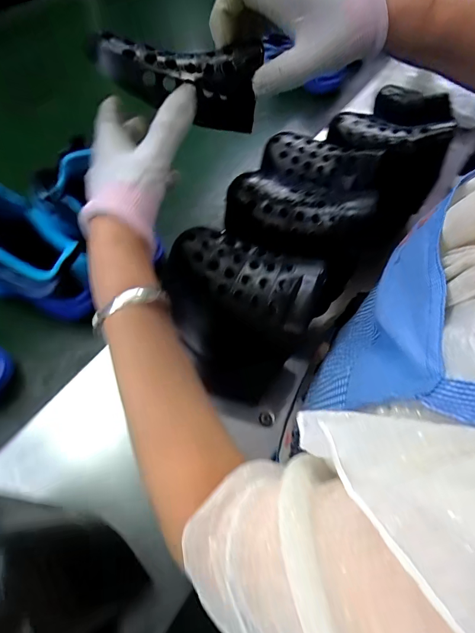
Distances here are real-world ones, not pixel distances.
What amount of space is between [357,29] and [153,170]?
7.37 inches

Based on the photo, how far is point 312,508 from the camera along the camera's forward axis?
0.169m

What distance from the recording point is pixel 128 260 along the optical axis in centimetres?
25.9

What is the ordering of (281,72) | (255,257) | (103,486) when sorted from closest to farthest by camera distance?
(281,72)
(255,257)
(103,486)

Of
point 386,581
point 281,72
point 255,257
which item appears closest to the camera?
point 386,581

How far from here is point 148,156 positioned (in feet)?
0.877

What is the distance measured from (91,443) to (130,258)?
0.279 metres

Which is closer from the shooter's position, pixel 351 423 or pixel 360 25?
pixel 351 423

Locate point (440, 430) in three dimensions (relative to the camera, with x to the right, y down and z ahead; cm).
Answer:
(7.1, 4.0, 13.2)

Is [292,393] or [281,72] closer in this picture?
[281,72]

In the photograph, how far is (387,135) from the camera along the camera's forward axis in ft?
1.538

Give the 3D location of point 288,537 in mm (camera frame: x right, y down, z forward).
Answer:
(21, 92, 157)

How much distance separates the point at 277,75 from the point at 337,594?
326mm

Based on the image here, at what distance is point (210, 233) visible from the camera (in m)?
0.360

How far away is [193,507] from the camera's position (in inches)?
9.17

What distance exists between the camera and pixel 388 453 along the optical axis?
133 mm

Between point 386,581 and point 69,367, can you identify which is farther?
point 69,367

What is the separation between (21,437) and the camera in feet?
1.331

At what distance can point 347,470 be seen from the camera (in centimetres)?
13.4

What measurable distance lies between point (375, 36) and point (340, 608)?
0.364 meters

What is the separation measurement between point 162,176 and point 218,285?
10.2cm

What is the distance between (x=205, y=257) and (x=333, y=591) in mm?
265

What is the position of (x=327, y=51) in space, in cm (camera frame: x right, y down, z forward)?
(6.8, -20.1, 28.6)
